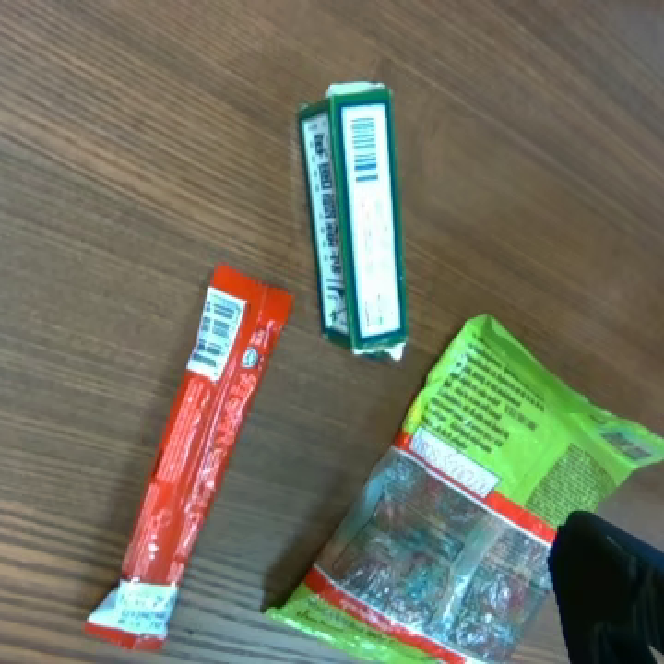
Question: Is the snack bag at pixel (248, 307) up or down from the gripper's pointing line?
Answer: down

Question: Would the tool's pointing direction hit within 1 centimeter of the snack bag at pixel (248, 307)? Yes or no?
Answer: no

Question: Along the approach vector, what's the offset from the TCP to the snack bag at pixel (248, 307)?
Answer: approx. 14.8 centimeters

